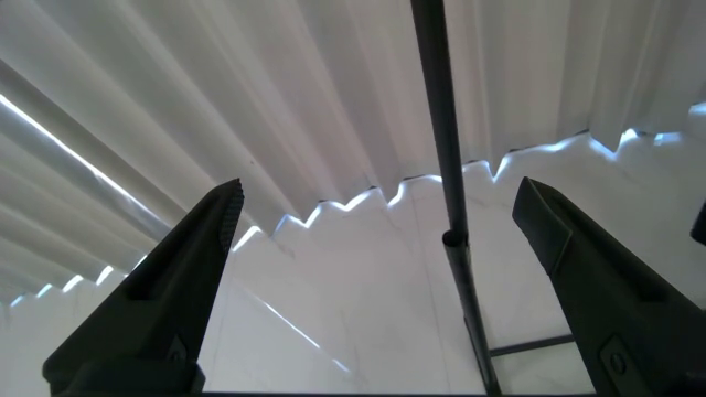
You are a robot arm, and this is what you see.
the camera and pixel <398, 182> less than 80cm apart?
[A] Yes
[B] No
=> [B] No
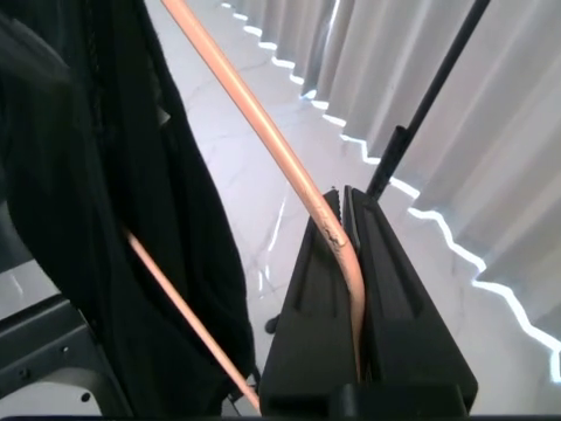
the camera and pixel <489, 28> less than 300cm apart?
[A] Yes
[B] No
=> [A] Yes
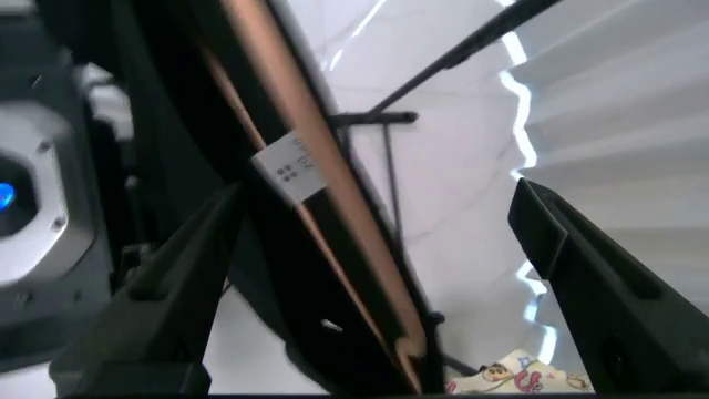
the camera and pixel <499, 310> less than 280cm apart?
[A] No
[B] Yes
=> [B] Yes
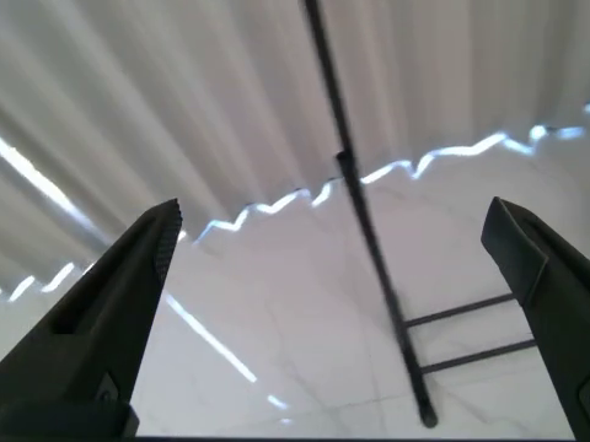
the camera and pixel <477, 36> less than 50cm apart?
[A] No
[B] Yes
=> [A] No
